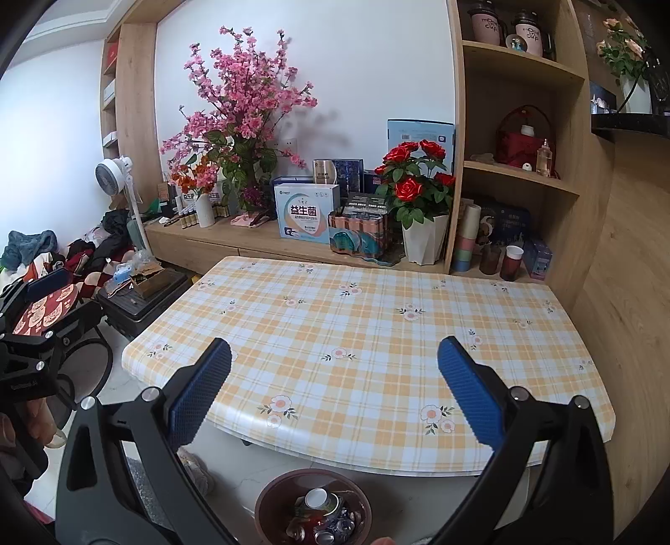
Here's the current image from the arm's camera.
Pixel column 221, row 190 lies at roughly 135.5 cm from the camera.
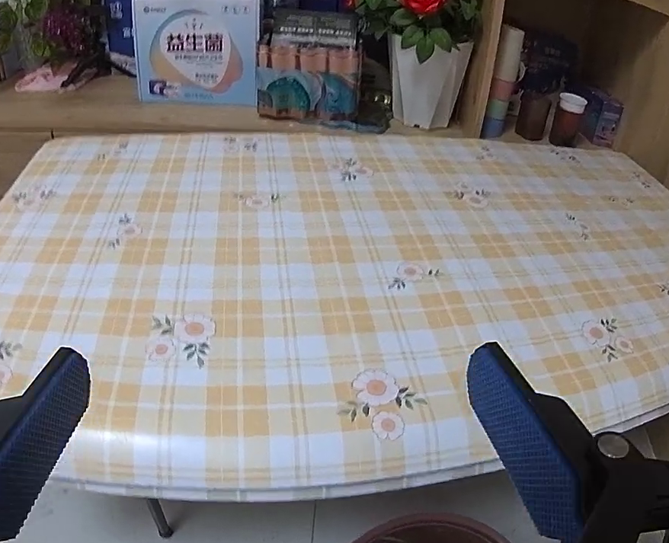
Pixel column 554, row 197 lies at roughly 69.7 cm from the camera.
